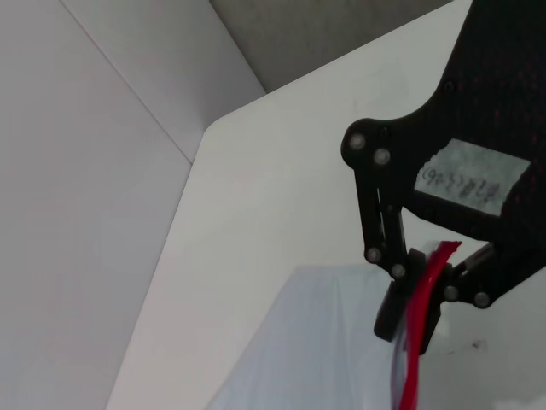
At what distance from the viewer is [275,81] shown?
1.695ft

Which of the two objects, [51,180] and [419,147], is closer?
[419,147]

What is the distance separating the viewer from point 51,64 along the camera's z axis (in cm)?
28.0

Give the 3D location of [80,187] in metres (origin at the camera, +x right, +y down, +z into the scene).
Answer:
(-0.100, -0.011, 0.281)

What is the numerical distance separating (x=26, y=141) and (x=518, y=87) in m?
0.239

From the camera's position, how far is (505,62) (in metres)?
0.073

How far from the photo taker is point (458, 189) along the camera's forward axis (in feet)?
0.252

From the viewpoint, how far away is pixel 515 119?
0.073 m

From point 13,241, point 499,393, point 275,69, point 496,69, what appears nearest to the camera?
point 496,69

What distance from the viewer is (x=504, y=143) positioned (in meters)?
0.074

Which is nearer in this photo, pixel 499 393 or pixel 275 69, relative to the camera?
pixel 499 393

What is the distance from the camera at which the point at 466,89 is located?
75 mm

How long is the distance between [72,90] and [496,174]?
0.866 feet

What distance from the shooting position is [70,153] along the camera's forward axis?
0.917 feet

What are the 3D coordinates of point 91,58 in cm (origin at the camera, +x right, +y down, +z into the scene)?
(-10.3, -8.8, 30.9)

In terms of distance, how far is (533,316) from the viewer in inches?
6.31

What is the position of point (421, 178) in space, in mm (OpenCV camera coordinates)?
(23, -4, 78)

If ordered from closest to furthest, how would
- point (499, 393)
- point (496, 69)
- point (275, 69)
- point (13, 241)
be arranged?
1. point (496, 69)
2. point (499, 393)
3. point (13, 241)
4. point (275, 69)

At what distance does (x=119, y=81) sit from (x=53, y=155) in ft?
0.262

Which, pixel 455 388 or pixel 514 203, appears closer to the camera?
pixel 514 203

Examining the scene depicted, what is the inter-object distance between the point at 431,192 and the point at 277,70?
1.473 ft
